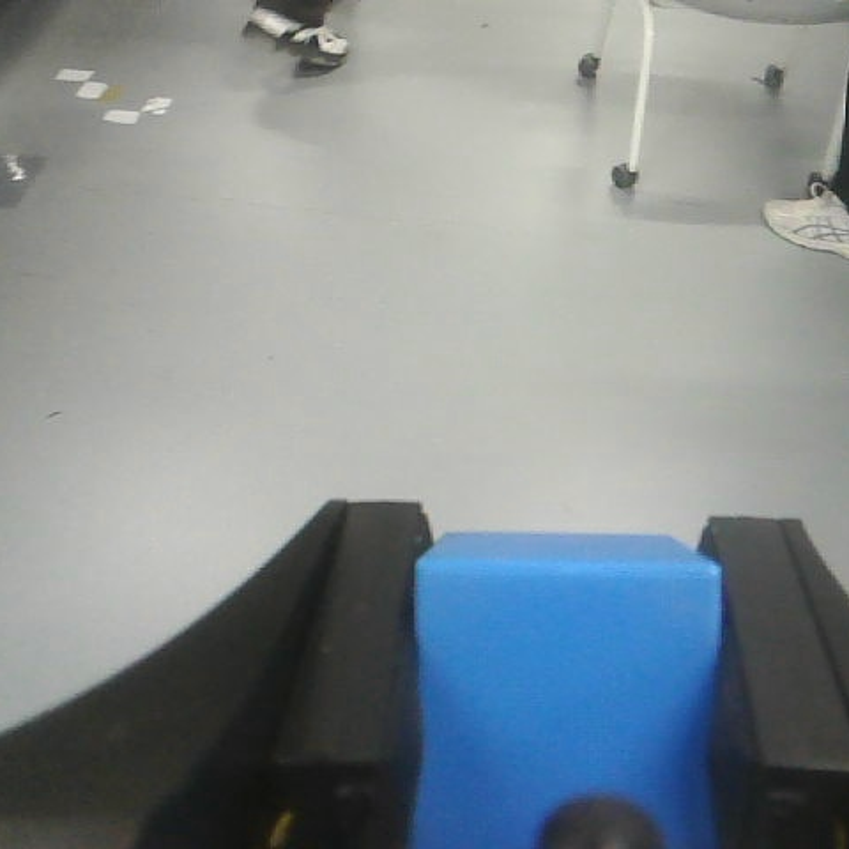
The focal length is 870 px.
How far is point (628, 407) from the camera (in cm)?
145.2
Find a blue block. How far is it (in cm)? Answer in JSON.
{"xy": [568, 650], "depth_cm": 9.9}
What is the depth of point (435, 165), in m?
1.829
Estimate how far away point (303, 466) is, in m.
1.303
